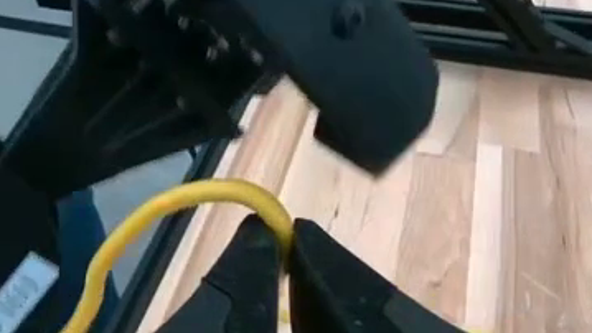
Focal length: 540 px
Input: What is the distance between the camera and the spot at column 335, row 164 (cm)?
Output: About 41.2 cm
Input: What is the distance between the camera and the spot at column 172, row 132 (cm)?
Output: About 15.1 cm
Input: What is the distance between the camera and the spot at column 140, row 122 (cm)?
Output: About 15.0 cm
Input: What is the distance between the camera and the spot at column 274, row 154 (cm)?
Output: About 41.8 cm
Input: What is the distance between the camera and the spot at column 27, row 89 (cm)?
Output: About 162.2 cm
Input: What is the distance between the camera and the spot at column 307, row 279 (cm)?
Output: About 8.4 cm
